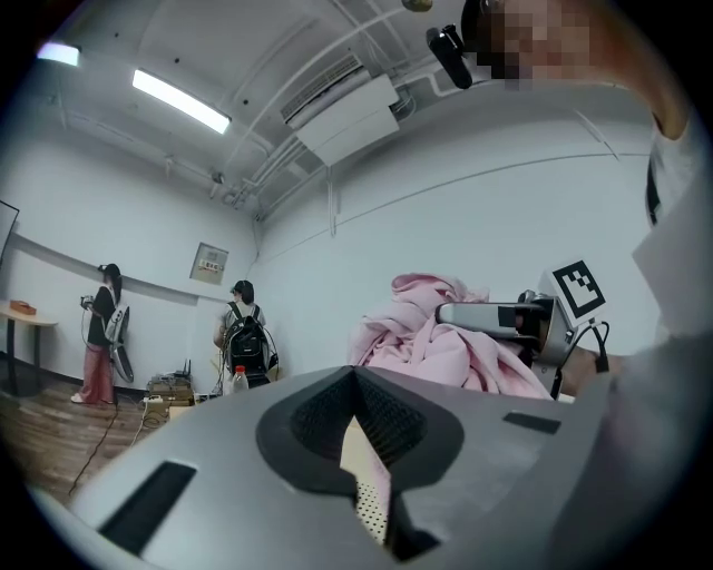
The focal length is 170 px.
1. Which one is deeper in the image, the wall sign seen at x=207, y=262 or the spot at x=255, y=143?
wall sign seen at x=207, y=262
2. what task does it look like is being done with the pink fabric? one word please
folding
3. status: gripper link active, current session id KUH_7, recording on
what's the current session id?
the current session id is KUH_7.
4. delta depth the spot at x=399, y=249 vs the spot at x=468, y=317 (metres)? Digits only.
1.04
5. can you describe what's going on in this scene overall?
it's a fisheye view of a plain room with white walls, a wooden-looking floor and exposed pipes on the ceiling. a pink cloth is bunched up near a gripper device with a black and white marker on it, and some people wearing gear are standing in the background.
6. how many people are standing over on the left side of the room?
two people
